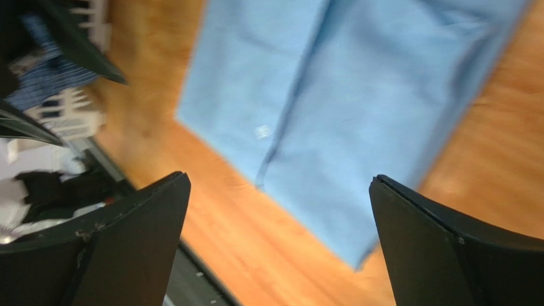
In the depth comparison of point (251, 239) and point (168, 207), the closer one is point (168, 207).
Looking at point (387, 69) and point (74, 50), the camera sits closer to point (387, 69).
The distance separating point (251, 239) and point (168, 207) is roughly 26.6 centimeters.
